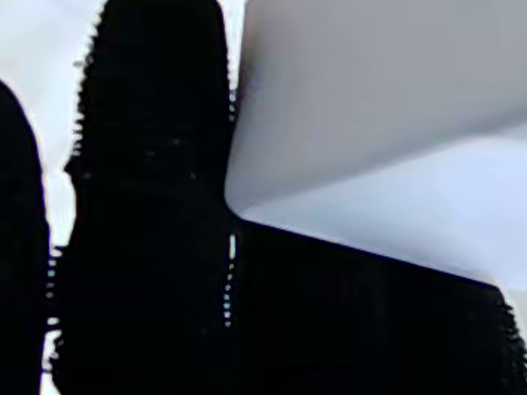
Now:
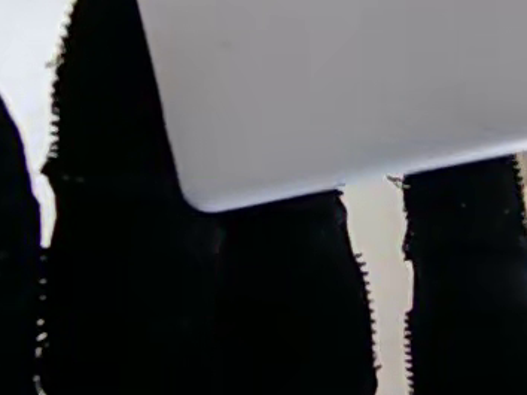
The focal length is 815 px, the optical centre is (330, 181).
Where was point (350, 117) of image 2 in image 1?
moved
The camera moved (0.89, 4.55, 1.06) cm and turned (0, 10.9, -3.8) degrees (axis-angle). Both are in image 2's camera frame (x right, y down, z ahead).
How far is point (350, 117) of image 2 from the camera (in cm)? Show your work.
Same point in image 1: it moved, so can't triangulate
Depth by eye ≈ 7.8 cm
